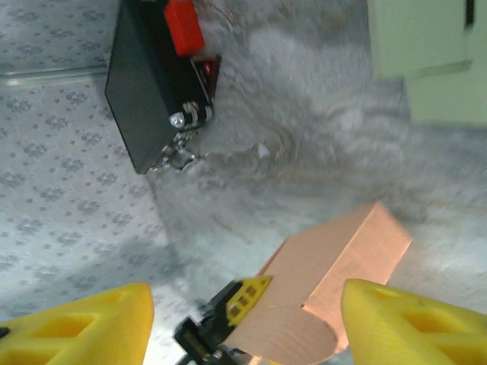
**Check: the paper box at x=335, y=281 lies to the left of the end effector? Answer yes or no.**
no

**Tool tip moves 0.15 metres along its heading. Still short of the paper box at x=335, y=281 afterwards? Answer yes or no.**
no

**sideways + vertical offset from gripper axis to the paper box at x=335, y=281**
right by 0.059 metres / down by 0.071 metres

